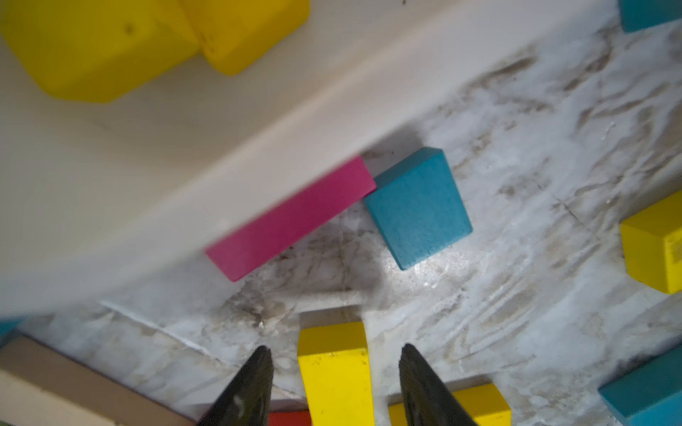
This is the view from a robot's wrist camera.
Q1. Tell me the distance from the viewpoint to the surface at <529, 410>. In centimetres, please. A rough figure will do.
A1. 14 centimetres

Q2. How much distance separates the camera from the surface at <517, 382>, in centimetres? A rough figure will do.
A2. 13 centimetres

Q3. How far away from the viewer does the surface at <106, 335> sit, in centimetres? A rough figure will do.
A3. 10 centimetres

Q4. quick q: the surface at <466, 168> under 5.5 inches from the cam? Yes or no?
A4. yes

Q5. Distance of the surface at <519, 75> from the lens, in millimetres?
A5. 79 millimetres

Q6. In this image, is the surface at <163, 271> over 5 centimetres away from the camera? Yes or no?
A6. yes

